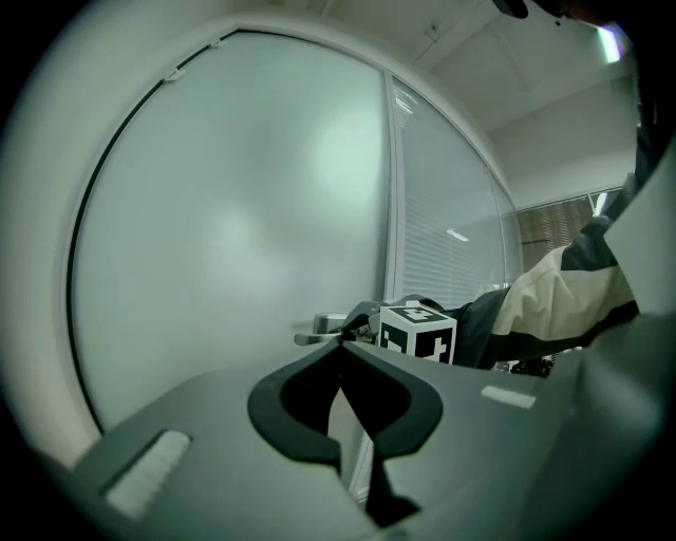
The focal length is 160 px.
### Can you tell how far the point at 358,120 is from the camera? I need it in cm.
42.6 centimeters

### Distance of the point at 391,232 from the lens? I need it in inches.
16.5 inches

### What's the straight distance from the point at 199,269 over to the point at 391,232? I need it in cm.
45.9 centimeters

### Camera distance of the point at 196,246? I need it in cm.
25.1 centimeters

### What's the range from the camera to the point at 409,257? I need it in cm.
45.4 centimeters

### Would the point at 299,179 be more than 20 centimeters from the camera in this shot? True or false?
true

